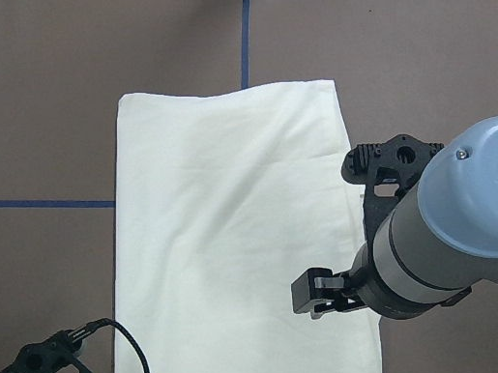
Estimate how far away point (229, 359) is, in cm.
81.6
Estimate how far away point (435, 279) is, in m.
0.442
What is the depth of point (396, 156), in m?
0.526
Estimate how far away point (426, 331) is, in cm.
84.0
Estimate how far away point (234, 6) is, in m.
1.018
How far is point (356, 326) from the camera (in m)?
0.828
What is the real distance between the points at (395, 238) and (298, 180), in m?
0.470
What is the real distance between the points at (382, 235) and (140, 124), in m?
0.538
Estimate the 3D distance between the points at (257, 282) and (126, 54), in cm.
40.4
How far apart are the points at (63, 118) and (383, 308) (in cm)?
60.7
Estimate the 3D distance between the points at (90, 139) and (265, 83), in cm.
25.5
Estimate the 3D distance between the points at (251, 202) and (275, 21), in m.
0.310
